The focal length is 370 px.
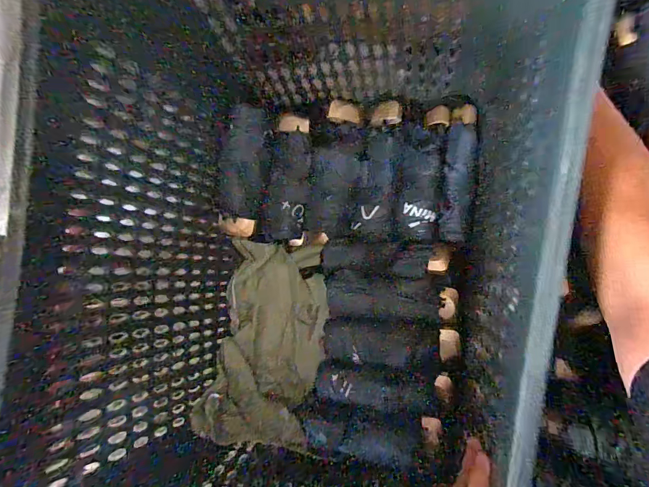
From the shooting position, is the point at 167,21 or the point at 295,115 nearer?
the point at 167,21

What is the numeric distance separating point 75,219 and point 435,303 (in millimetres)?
392

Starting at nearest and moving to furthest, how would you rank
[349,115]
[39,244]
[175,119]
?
[39,244]
[175,119]
[349,115]

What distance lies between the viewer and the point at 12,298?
0.970ft

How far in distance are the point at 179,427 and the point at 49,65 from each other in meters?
0.386

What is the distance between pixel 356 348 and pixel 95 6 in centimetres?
44.7

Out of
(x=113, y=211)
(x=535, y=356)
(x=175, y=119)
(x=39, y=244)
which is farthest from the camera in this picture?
(x=175, y=119)

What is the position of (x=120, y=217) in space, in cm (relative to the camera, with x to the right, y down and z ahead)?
(-20.3, -2.6, 39.8)

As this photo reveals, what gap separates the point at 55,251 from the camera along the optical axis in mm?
333

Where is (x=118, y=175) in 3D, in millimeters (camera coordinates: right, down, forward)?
(-202, -68, 393)

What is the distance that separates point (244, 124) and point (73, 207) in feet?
0.739

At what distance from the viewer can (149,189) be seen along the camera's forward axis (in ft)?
1.410

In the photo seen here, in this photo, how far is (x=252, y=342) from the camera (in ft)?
1.815

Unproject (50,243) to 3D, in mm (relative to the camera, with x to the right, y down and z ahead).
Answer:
(-222, 0, 329)

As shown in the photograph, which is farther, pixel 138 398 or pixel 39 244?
pixel 138 398

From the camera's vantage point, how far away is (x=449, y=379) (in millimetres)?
442

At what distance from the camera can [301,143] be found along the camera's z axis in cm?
52.1

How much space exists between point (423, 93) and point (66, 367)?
47.8cm

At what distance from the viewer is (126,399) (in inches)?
15.84

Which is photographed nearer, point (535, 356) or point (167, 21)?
point (535, 356)

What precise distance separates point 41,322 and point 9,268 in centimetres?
5.3

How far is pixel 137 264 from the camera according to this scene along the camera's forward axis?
421mm

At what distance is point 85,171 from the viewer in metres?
0.359
